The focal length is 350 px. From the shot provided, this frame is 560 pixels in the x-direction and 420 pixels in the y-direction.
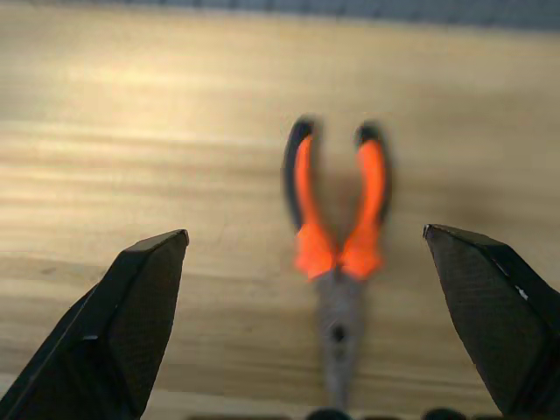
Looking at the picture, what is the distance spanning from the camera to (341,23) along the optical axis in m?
0.236

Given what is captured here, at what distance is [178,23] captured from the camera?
0.234 metres

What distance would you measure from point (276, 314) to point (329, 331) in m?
0.030

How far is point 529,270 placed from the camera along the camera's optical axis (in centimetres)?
7.1

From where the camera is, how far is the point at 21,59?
0.719 ft

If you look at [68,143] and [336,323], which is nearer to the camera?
[336,323]

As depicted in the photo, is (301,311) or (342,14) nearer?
(301,311)

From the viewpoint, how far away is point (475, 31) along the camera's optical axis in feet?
0.768

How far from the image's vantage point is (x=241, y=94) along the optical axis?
0.727ft

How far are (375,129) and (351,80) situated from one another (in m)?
0.039

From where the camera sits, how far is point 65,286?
0.186 meters

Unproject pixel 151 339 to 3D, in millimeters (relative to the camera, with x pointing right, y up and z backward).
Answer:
(-28, -29, -76)

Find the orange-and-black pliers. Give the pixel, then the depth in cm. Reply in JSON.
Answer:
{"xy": [359, 253], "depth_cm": 17.8}

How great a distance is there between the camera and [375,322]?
0.600 ft

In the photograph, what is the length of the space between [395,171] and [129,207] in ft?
0.520

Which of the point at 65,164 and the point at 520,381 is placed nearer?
the point at 520,381

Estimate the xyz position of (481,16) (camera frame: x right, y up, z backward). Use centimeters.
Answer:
(13.7, 12.8, -22.5)

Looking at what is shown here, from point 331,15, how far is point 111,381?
0.244 metres
